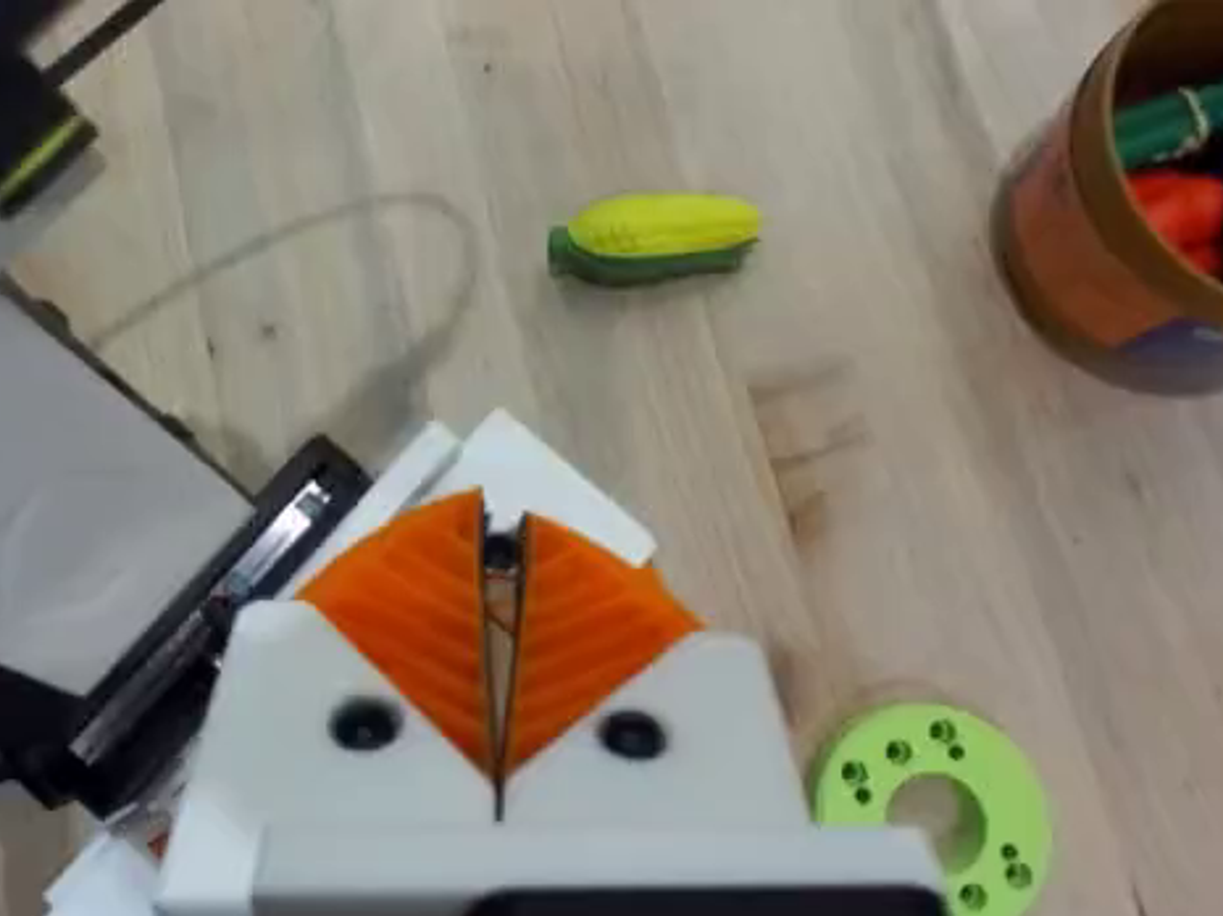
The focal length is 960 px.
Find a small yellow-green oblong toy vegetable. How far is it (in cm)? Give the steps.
Position in the image: (648, 238)
Endpoints: (548, 240), (753, 240)
Size in pixels = 753 - 548 = 205 px
True size ≈ 8.8 cm
Depth = focal length * true size / size in pixels = 960 * 8.8 / 205 = 41.2 cm
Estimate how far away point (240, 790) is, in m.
0.12
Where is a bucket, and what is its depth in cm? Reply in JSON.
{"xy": [1137, 317], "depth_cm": 36.3}
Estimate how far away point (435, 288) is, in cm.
43.5
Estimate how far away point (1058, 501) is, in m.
0.41
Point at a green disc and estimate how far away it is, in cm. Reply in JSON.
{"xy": [911, 740], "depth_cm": 37.6}
